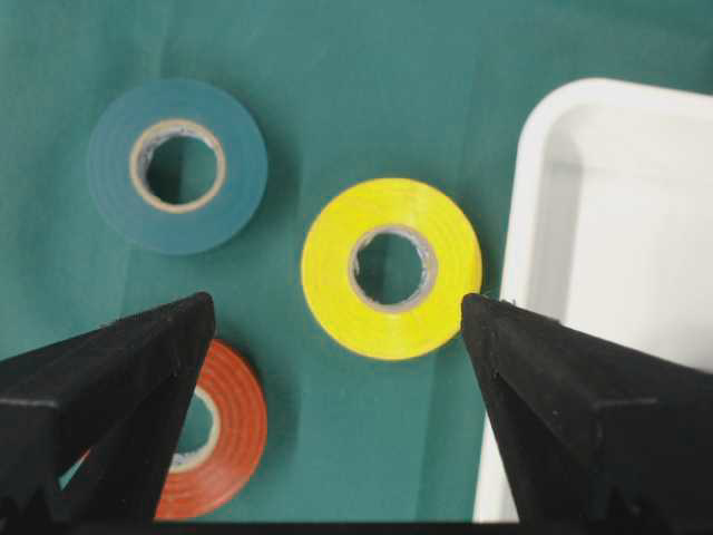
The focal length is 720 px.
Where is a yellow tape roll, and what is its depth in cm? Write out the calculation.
Position in the image: (399, 331)
Opposite edges: (349, 348), (431, 187)
Apparent size = √((431 − 349)² + (348 − 187)²) = 181 px
Real size ≈ 7.2 cm
Depth = focal length × real size / apparent size = 720 × 7.2 / 181 = 28.6 cm
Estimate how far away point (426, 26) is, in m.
0.302
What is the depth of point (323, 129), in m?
0.300
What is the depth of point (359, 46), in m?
0.300
